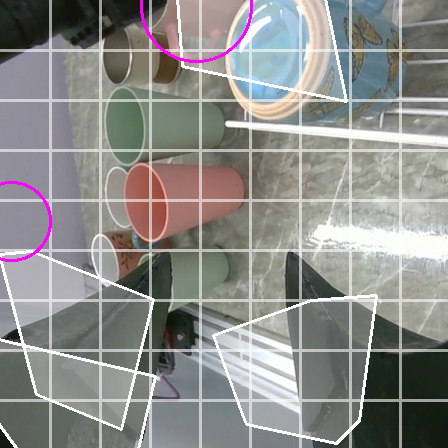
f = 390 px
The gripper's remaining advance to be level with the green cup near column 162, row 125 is 261 millimetres.
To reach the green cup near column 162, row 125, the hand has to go left.
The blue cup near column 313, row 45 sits 224 millimetres from the camera.
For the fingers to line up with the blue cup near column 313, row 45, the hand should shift 46 millimetres right.
